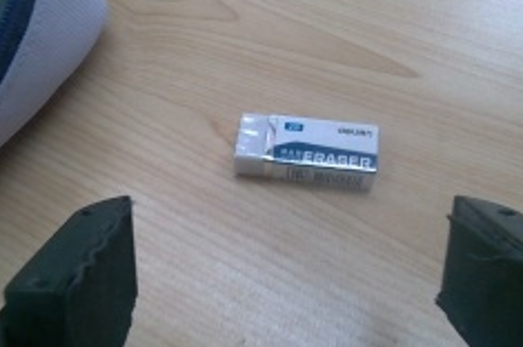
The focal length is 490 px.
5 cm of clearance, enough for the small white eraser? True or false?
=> true
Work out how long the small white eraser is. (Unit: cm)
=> 4.2 cm
